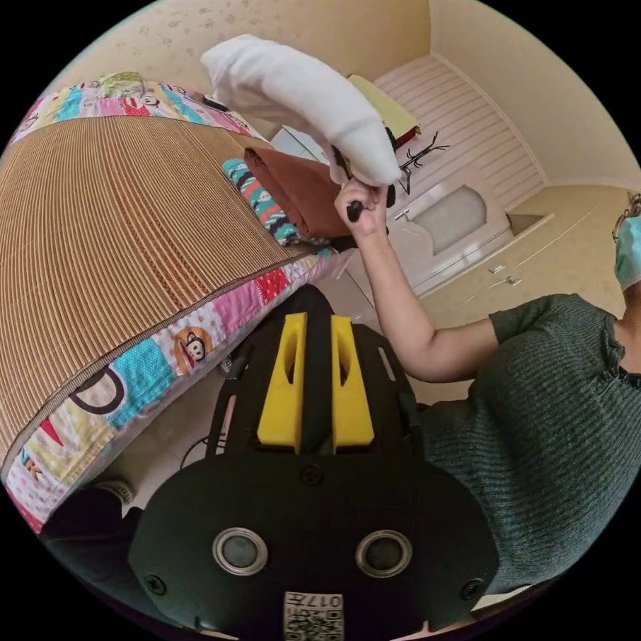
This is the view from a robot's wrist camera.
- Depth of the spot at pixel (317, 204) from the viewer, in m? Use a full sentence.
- The distance between the lens and the spot at pixel (317, 204) is 0.482 m.
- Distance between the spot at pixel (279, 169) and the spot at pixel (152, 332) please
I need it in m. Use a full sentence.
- The estimated distance from the spot at pixel (152, 332) to the spot at pixel (279, 169) is 0.481 m.
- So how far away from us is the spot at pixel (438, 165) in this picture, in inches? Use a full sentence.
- The spot at pixel (438, 165) lies at roughly 67.8 in from the camera.
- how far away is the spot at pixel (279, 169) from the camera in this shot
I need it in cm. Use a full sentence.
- Looking through the camera, the spot at pixel (279, 169) is about 42.9 cm away.
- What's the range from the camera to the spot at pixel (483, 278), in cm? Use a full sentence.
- The depth of the spot at pixel (483, 278) is 115.9 cm.
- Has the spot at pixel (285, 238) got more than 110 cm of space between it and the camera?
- No.
